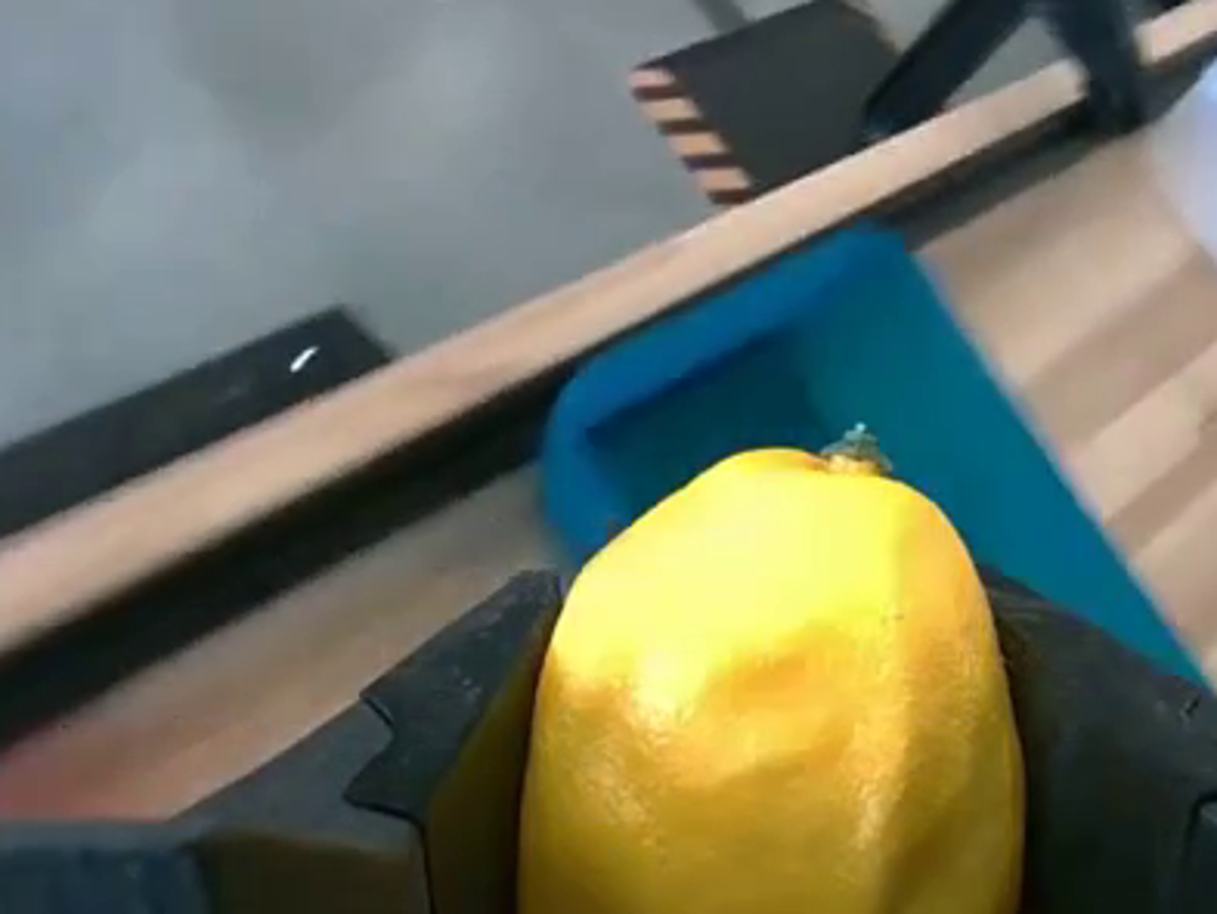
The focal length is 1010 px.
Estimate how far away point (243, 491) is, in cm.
25.8
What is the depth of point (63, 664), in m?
0.238
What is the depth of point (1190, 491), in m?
0.387
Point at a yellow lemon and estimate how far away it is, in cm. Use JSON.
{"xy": [781, 720], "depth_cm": 7.3}
